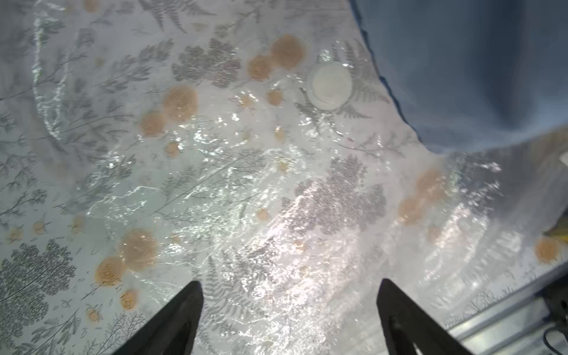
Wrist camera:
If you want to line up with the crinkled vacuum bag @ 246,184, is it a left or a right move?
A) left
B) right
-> A
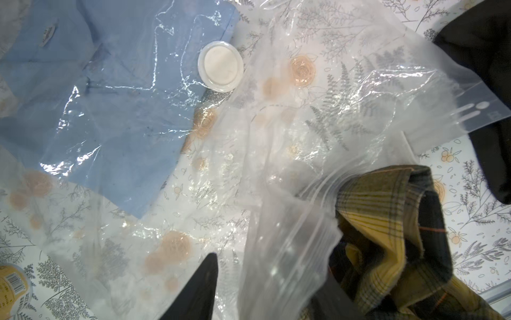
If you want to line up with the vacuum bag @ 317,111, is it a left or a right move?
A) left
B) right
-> B
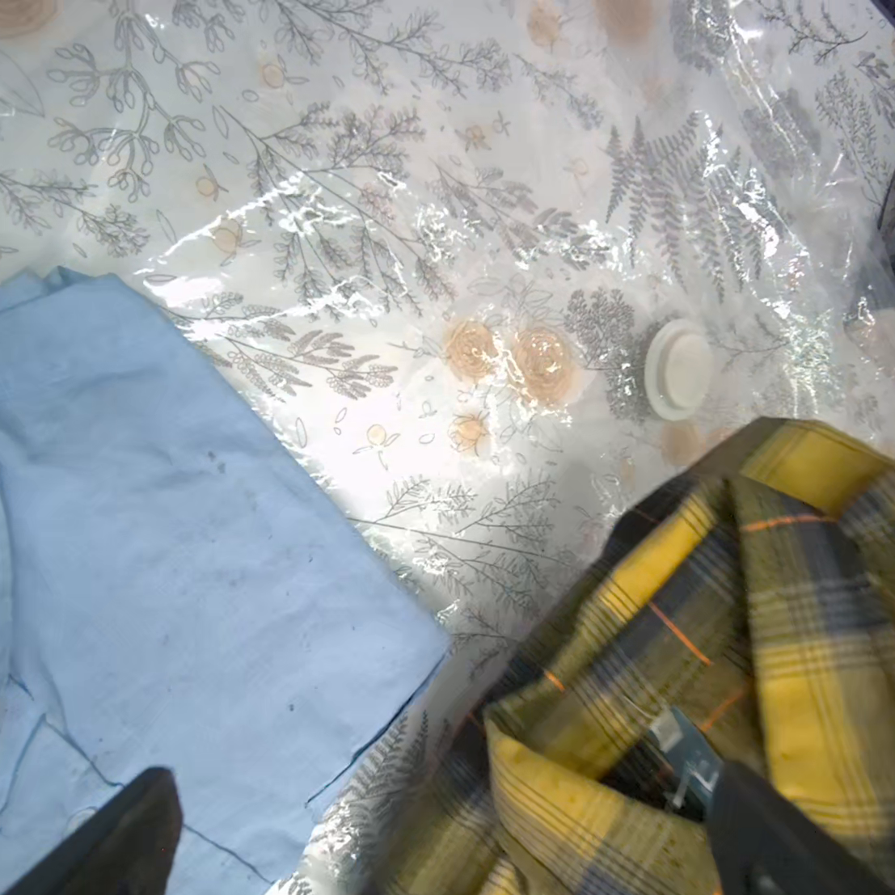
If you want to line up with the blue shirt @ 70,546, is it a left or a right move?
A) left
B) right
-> A
